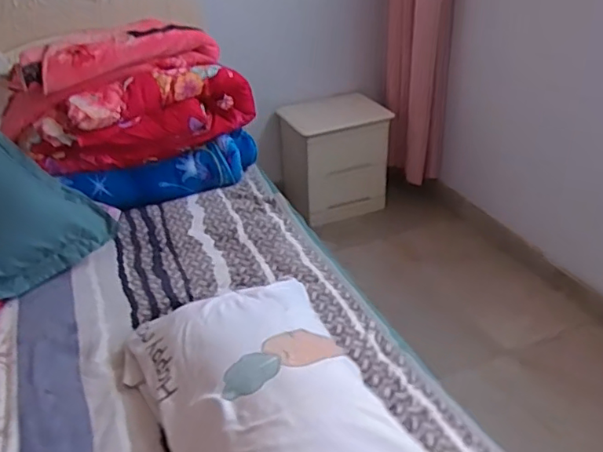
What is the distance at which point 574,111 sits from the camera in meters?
2.118

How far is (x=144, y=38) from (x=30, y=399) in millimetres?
1034

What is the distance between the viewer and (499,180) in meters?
2.353

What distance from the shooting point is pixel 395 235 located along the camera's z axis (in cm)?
262.4

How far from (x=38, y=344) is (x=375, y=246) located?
63.64 inches

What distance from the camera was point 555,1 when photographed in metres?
1.966

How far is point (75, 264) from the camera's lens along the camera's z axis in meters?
1.380

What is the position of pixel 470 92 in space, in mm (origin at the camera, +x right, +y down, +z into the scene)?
(673, -532, 2325)

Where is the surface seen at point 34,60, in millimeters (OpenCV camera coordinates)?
(-754, -466, 1563)

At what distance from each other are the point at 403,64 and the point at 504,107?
455mm

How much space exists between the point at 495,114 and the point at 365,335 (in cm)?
145.5

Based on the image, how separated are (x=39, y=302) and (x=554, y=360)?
5.325ft

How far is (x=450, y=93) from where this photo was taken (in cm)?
240.9

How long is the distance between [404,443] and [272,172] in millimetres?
1988

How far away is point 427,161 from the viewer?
258.7 cm

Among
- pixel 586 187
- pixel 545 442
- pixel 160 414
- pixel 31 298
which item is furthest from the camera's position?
pixel 586 187

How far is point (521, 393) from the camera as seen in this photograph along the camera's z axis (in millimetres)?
1659

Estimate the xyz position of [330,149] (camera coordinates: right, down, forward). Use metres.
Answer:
(0.120, -0.317, 2.370)

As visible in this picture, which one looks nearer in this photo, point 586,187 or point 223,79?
point 223,79

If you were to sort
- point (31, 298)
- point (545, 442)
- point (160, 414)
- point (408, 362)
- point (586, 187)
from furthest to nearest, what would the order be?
1. point (586, 187)
2. point (545, 442)
3. point (31, 298)
4. point (408, 362)
5. point (160, 414)

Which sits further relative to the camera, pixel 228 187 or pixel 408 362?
pixel 228 187

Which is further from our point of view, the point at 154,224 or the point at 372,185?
the point at 372,185

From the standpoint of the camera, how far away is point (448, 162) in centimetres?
251.3
